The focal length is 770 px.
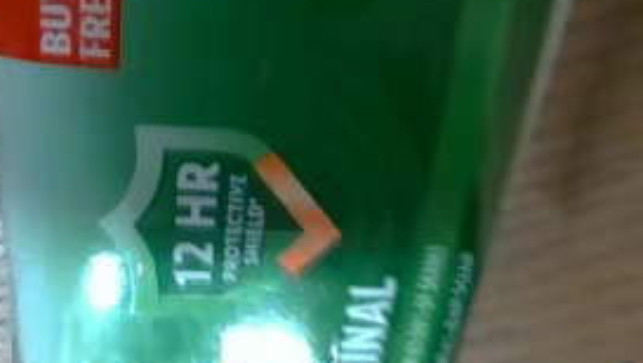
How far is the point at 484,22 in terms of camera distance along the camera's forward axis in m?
0.07

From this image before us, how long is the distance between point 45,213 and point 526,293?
79 mm

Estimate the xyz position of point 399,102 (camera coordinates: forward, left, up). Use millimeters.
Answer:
(70, -7, 7)

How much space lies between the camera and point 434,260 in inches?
3.12

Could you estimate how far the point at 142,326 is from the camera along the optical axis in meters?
0.08

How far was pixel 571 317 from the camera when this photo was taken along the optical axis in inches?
5.05

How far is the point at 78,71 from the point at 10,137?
0.01 m

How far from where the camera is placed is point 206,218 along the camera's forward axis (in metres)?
0.07

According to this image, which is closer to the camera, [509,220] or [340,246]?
[340,246]

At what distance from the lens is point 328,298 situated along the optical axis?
0.261 ft

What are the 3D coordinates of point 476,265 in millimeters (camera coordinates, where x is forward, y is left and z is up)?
(82, -16, -9)

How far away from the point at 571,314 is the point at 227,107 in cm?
8.1

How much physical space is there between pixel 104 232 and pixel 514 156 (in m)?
0.04

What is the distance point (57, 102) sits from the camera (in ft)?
0.22

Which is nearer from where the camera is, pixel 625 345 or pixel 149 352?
pixel 149 352

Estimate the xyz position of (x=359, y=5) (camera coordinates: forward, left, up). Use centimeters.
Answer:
(6.6, -0.3, 1.5)

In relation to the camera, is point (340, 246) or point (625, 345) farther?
point (625, 345)

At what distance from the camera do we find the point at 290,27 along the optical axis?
2.60 inches

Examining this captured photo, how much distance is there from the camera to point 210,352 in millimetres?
81

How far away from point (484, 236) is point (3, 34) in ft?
0.17

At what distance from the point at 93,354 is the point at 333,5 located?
0.147 ft
